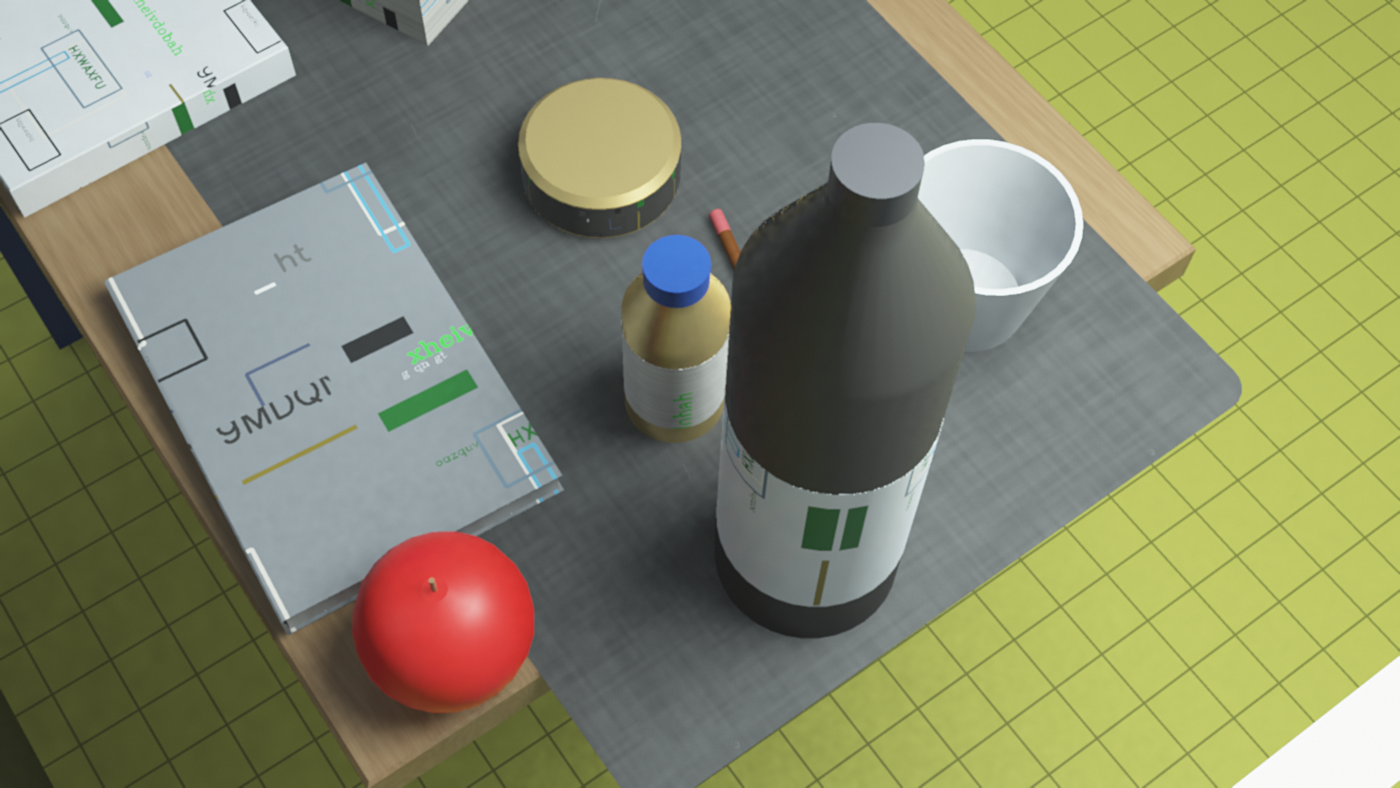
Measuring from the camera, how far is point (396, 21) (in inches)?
37.97

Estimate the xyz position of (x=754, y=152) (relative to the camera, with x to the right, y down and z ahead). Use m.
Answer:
(0.030, -0.132, 0.936)

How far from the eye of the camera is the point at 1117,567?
1.59 meters

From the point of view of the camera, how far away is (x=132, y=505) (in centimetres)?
160.2

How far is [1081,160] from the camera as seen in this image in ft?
3.08

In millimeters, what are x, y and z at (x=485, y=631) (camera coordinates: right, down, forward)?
(-91, 101, 730)

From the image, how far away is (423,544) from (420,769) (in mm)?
115

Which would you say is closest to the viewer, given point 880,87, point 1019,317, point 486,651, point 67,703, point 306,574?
point 486,651

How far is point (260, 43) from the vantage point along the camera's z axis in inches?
36.79

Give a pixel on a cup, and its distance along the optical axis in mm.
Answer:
[1003,227], 883 mm

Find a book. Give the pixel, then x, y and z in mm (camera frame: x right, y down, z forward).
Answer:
[330,391], at (-181, -1, 840)

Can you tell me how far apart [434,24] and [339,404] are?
0.812 feet

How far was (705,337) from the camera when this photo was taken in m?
0.77

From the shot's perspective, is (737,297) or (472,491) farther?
(472,491)

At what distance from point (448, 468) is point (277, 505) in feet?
0.27

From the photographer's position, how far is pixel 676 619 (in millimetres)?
804

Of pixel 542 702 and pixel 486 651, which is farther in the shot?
pixel 542 702

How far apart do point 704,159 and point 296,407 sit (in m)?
0.26

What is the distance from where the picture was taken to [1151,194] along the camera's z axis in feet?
5.90
